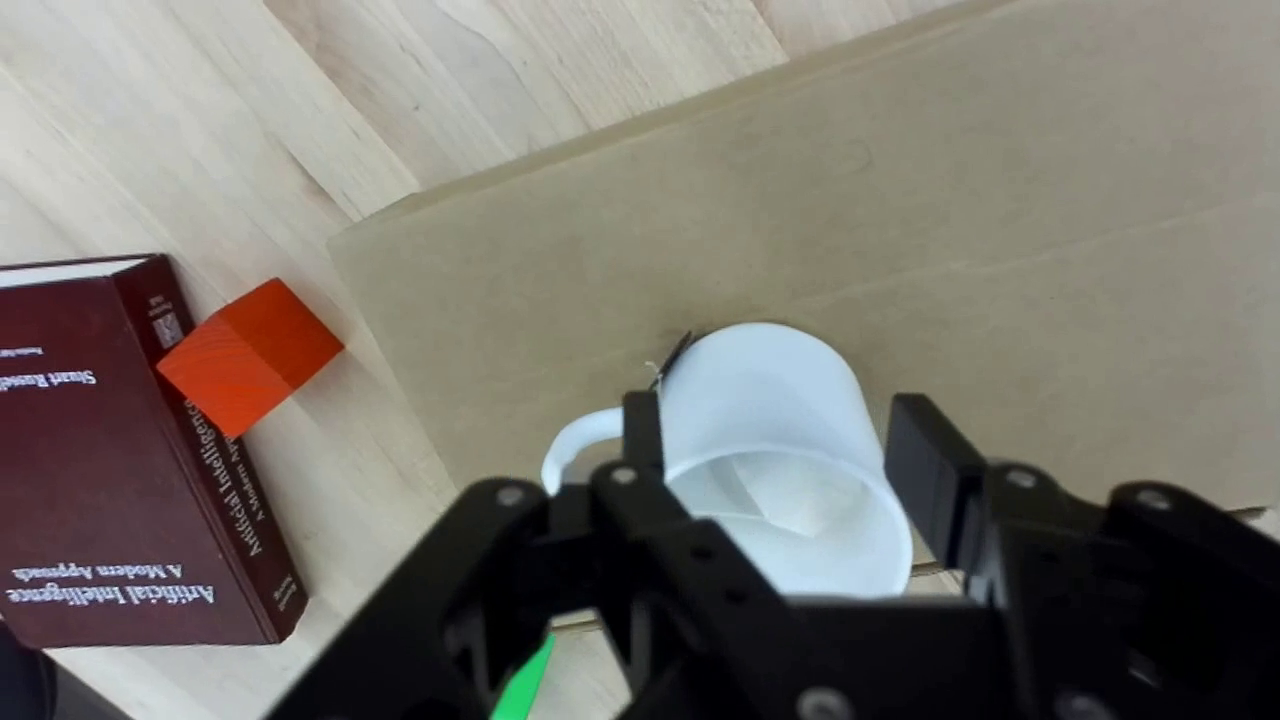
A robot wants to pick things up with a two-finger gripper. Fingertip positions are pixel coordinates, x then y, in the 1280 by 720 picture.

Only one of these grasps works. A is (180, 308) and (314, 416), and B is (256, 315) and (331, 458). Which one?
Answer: A

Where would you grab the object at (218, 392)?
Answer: [[186, 307], [311, 413]]

